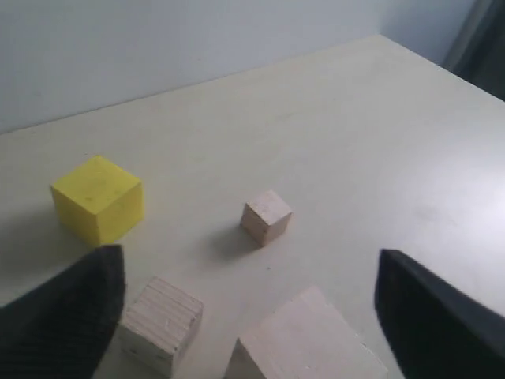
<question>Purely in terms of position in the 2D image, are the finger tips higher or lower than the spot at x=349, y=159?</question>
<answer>Lower.</answer>
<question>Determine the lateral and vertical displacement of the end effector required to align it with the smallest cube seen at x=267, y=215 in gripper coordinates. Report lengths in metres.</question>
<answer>Right by 0.016 metres / down by 0.119 metres.</answer>
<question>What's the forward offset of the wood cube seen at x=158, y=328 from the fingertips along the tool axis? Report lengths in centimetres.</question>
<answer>Roughly 14.0 centimetres.</answer>
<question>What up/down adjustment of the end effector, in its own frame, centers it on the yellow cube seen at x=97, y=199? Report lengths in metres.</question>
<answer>Down by 0.081 metres.</answer>
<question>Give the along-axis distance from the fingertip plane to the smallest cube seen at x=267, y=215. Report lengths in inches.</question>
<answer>Roughly 10.9 inches.</answer>
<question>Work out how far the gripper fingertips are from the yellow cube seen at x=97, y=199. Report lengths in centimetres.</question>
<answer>Roughly 28.7 centimetres.</answer>
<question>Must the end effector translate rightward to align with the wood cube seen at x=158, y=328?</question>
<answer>No.</answer>
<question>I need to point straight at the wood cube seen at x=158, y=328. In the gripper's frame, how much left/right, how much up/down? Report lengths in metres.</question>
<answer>Left by 0.073 metres / down by 0.147 metres.</answer>
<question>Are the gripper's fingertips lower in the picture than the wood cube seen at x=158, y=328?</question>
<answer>No.</answer>
